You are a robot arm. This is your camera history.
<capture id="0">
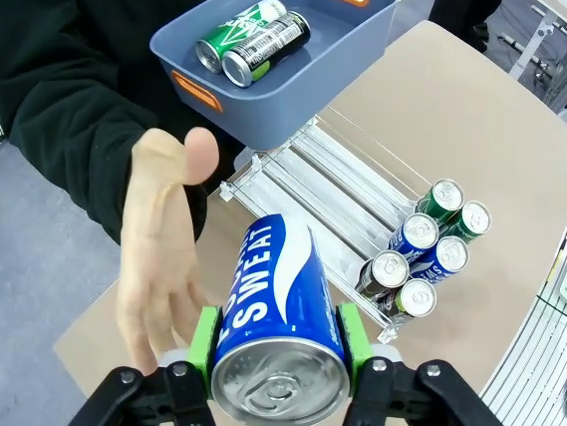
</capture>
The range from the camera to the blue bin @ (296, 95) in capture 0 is 34.2 cm.
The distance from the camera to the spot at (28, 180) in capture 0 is 161.9 cm.
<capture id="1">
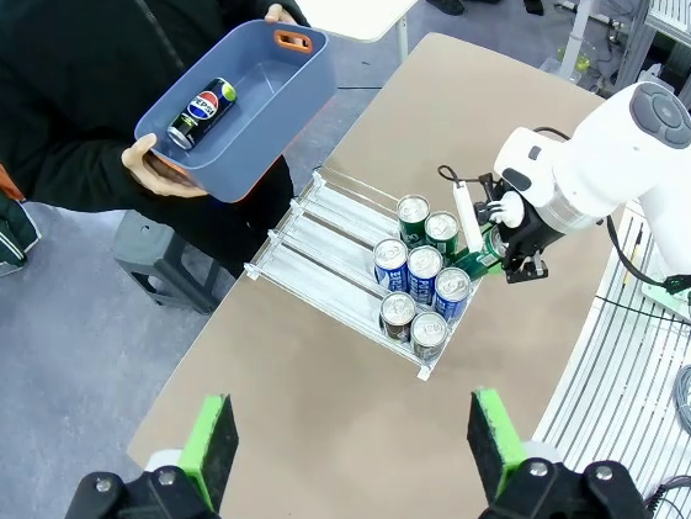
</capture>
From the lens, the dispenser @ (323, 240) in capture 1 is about 82.5 cm away.
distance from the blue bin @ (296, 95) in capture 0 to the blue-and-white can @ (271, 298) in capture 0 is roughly 26.1 cm
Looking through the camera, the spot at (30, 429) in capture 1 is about 162.9 cm away.
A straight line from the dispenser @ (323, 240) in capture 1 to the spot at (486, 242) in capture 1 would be 33.3 cm long.
